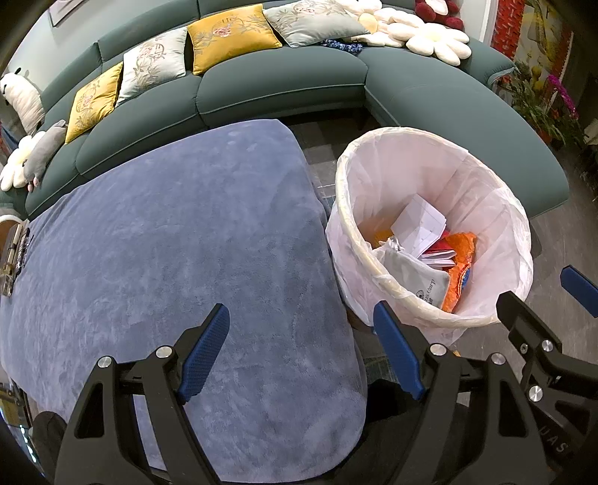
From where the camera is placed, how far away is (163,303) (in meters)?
0.25

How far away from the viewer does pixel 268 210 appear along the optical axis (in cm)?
30.5

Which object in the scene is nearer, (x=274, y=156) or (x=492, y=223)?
(x=492, y=223)

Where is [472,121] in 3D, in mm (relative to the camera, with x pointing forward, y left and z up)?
(479, -521, 365)

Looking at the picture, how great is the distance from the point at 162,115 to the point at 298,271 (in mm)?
872

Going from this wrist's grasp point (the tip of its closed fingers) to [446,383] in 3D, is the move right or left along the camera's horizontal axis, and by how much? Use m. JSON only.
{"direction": "right", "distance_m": 0.045}

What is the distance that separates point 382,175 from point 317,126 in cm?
92.6

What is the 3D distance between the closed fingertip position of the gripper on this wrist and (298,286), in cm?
12.3

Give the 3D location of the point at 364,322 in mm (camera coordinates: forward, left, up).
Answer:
(251, -75, -94)

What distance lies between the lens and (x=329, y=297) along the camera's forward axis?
244 mm

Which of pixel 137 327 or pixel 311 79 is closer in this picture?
pixel 137 327

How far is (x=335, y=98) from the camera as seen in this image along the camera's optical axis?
80.2 cm

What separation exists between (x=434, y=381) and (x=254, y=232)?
263 millimetres

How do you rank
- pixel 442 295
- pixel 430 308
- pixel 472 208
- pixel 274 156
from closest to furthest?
pixel 430 308 → pixel 442 295 → pixel 472 208 → pixel 274 156

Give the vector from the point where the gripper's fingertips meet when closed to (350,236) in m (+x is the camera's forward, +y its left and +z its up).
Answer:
(0.039, -0.038, 0.039)

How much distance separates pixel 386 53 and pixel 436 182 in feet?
3.08

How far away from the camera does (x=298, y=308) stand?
240mm

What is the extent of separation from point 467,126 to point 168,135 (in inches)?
41.93

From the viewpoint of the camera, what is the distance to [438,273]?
19.7cm

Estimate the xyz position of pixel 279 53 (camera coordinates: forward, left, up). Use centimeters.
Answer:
(73.9, 8.9, 81.2)

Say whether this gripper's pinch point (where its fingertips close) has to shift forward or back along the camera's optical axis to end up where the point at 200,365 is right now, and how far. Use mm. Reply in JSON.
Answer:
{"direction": "back", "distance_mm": 58}

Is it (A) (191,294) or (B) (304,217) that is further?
(B) (304,217)

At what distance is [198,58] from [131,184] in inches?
33.81

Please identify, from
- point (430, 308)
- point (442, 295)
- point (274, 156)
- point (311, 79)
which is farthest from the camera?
point (311, 79)

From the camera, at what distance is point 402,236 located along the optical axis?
317mm

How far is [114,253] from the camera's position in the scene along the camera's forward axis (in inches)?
11.47

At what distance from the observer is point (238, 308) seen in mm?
244
